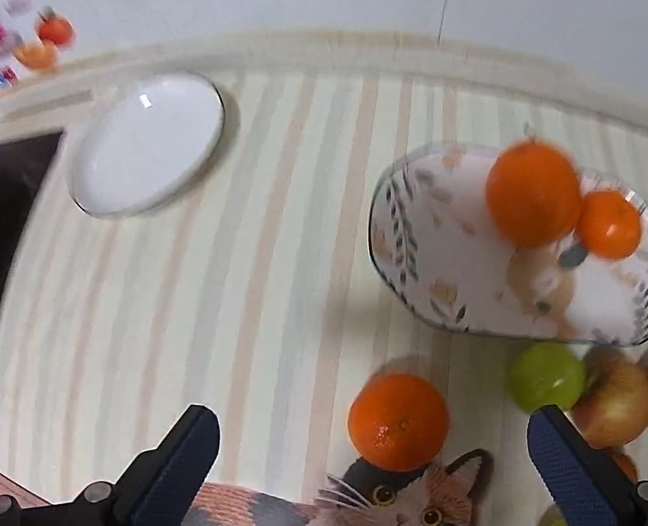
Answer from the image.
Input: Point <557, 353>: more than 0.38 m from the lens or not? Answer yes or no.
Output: No
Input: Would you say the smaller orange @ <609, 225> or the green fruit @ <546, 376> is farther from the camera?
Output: The smaller orange is more distant.
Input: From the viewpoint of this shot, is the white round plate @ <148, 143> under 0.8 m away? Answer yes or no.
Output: Yes
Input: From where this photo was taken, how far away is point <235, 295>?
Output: Approximately 0.308 m.
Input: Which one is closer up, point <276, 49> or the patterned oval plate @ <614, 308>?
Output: Looks like the patterned oval plate @ <614, 308>.
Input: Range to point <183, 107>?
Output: Roughly 0.374 m from the viewpoint.
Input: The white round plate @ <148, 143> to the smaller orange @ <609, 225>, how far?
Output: Estimated: 0.431 m.
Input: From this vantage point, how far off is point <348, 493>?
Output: I'd say 0.245 m.
